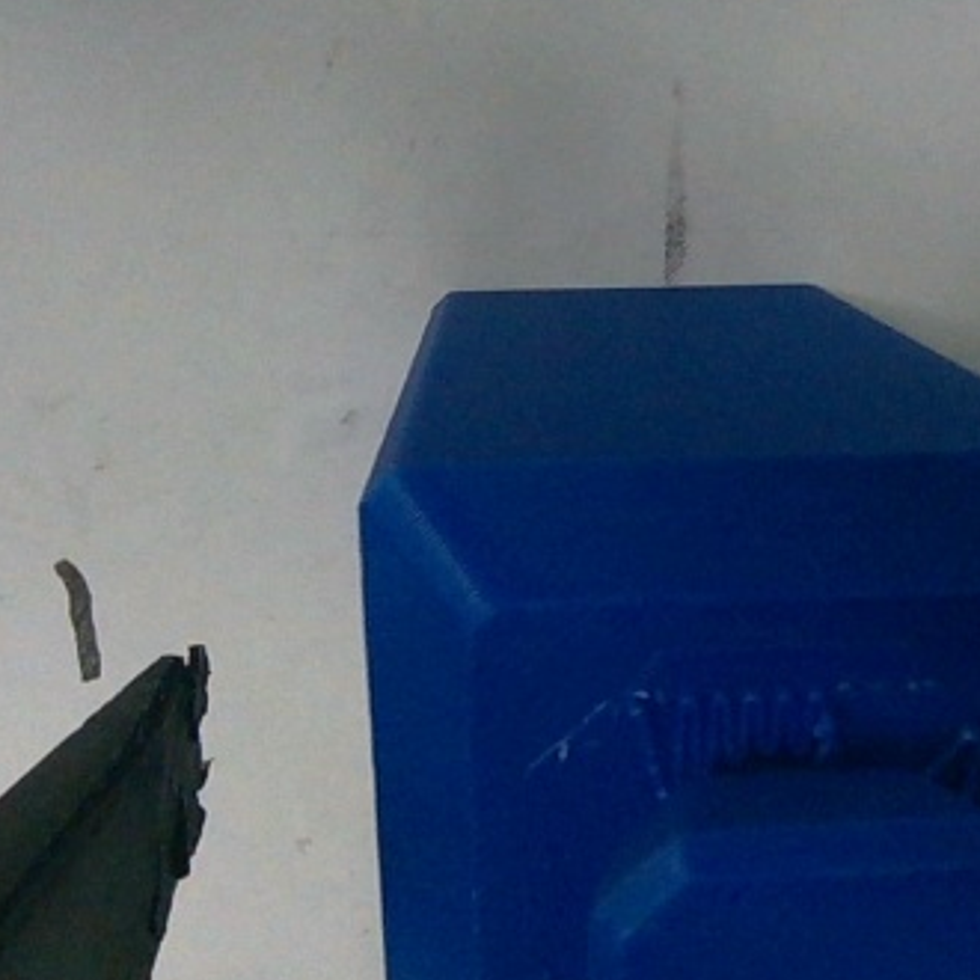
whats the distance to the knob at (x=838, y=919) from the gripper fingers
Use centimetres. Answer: approx. 4.2 cm
